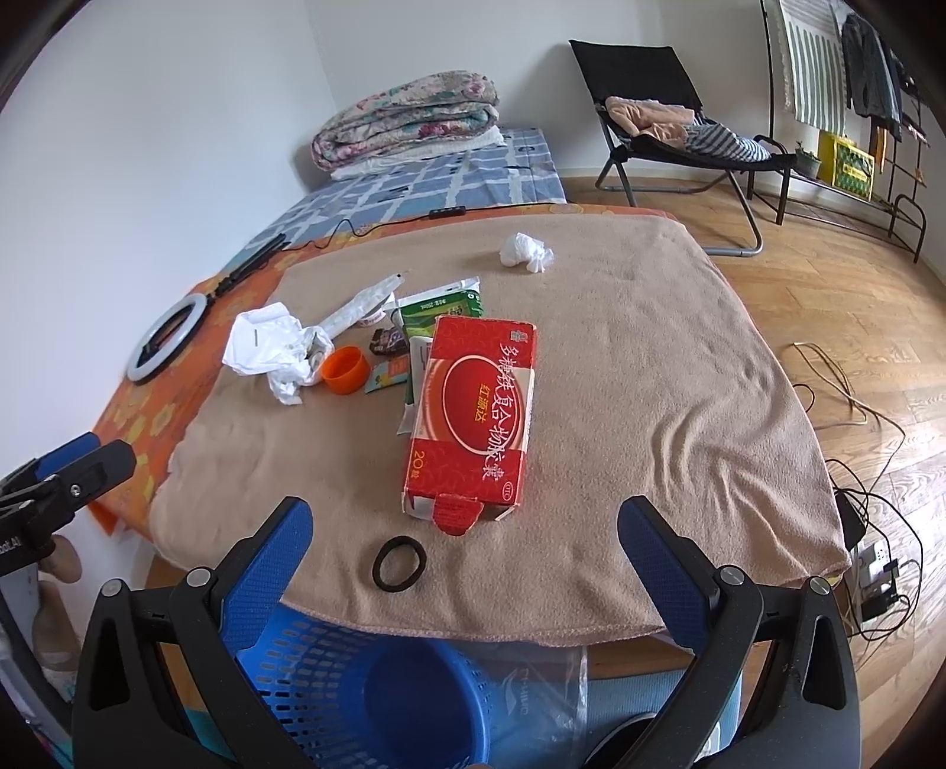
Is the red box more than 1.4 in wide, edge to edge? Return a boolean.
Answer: True
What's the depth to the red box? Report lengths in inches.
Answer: 9.5 in.
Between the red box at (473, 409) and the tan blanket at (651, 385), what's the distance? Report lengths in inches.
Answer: Approximately 6.0 in.
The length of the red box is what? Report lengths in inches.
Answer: around 6.0 in
